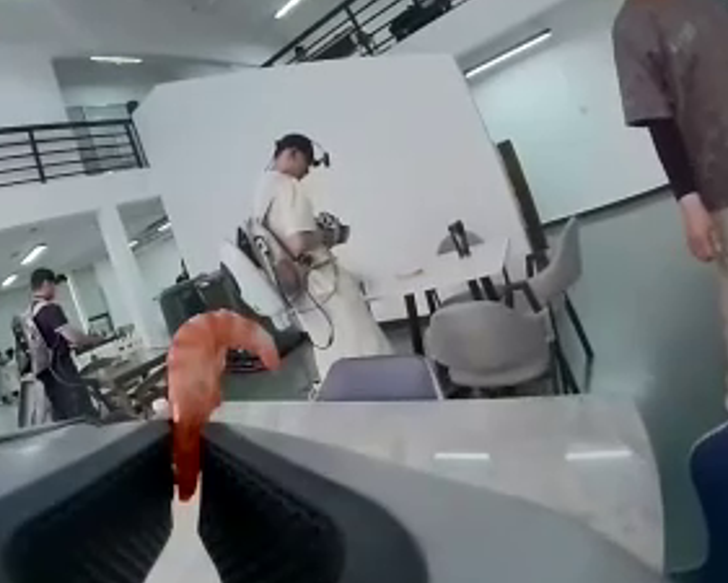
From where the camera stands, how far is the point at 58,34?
137.13 inches

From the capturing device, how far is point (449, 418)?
33.82 inches

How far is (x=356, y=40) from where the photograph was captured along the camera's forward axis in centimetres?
454.5

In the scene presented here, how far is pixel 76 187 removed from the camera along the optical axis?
3.602 meters

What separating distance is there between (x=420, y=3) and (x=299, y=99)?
2265 mm

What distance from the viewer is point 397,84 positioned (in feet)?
9.761

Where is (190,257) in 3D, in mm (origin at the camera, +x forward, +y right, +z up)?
(4354, -2033, 382)

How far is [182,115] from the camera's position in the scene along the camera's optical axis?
3.816 metres

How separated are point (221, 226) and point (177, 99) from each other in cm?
161.3

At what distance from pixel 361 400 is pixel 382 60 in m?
2.837

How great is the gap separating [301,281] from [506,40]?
13.113ft

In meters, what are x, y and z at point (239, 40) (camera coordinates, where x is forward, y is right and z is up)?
(6.386, -2.052, 4.855)

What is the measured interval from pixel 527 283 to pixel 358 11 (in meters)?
4.202

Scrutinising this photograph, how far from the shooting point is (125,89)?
179.79 inches

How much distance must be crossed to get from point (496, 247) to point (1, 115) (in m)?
5.186

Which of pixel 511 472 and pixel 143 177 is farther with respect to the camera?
pixel 143 177

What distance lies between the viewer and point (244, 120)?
11.587 ft

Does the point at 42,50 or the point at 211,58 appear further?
the point at 211,58

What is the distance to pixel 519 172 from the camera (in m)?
4.275

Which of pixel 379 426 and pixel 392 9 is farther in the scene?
pixel 392 9

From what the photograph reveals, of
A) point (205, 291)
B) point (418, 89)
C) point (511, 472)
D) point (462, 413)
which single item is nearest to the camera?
point (511, 472)

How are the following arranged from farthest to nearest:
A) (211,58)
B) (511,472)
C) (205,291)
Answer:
(211,58), (205,291), (511,472)

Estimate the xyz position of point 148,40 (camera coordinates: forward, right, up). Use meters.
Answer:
(4.714, -3.077, 4.008)
